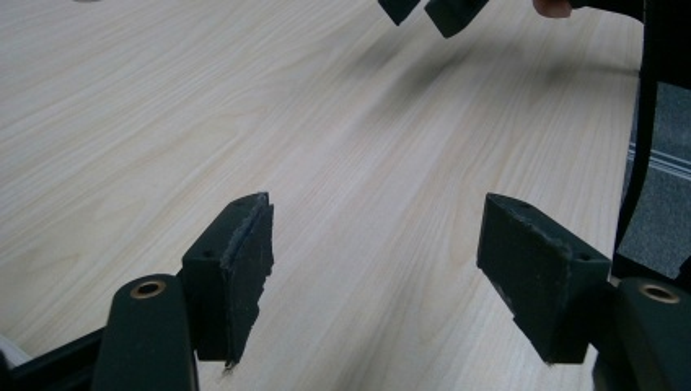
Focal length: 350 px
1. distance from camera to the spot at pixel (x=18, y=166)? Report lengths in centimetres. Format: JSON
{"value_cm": 21.9}
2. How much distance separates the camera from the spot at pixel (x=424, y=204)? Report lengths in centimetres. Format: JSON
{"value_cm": 20.2}
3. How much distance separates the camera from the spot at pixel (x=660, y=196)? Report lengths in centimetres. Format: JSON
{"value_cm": 97.8}
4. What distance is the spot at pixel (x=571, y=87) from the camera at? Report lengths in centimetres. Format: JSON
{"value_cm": 27.5}
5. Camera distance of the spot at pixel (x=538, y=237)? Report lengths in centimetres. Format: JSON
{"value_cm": 7.5}
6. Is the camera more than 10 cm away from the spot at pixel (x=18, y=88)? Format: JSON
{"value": true}
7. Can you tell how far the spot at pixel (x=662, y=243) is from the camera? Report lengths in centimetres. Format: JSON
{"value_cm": 88.6}
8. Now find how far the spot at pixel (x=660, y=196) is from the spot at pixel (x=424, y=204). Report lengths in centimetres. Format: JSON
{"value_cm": 114.4}
